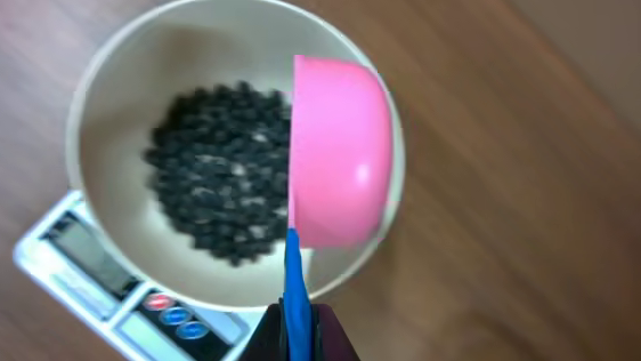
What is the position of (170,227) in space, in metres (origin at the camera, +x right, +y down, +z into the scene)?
(-0.089, 0.028, 0.215)

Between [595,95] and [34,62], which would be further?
[595,95]

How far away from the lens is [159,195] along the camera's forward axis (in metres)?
0.214

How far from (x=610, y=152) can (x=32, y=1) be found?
54.9 cm

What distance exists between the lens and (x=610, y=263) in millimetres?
375

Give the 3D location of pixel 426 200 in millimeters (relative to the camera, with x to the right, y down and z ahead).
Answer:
(92, 18, 328)

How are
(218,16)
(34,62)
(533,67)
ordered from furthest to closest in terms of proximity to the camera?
1. (533,67)
2. (34,62)
3. (218,16)

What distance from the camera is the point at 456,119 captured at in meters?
0.355

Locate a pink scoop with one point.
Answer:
[338,153]

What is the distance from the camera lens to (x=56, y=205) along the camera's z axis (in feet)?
0.795

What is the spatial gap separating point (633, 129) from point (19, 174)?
1.891ft

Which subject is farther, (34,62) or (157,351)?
(34,62)

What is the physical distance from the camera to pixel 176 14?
188mm

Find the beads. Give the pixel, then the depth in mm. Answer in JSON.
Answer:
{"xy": [219, 170], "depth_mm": 228}

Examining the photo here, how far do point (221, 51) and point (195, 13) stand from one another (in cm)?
3.3

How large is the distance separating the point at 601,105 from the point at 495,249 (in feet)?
0.712

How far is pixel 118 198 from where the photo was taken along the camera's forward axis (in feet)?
0.612

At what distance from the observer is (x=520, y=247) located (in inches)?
13.69

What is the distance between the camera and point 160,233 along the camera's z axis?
209 millimetres
